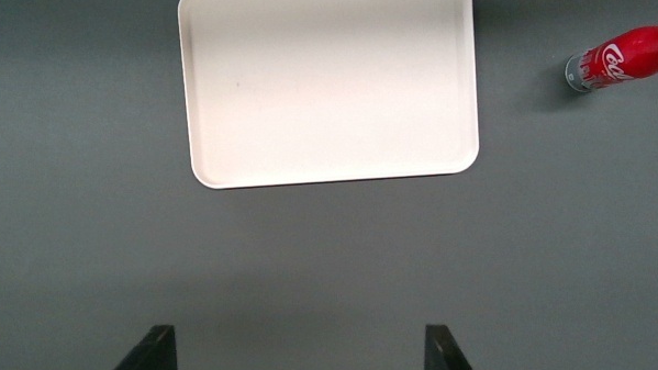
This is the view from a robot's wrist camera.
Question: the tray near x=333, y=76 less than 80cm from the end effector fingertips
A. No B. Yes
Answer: B.

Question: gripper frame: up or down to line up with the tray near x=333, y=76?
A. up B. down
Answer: A.

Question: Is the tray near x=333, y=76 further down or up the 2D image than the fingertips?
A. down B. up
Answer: B.

